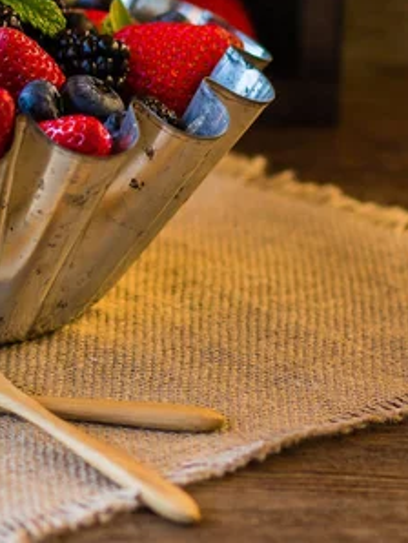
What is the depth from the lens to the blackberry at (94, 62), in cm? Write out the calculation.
Opposite edges: (50, 44), (128, 66)
True size across the view ≈ 2.5 cm
Size in the image = √((128 - 50)² + (66 - 44)²) = 81 px
Focal length ≈ 2410 px
Distance from the camera = focal length × true size / size in the image = 2410 × 2.5 / 81 = 74.4 cm
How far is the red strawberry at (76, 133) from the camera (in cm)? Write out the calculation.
Opposite edges: (39, 125), (113, 140)
True size across the view ≈ 2.2 cm
Size in the image = √((113 - 39)² + (140 - 125)²) = 76 px
Distance from the camera = focal length × true size / size in the image = 2410 × 2.2 / 76 = 69.8 cm
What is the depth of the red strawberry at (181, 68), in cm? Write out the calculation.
Opposite edges: (117, 39), (234, 39)
True size across the view ≈ 3.8 cm
Size in the image = 234 - 117 = 117 px
Distance from the camera = focal length × true size / size in the image = 2410 × 3.8 / 117 = 78.3 cm
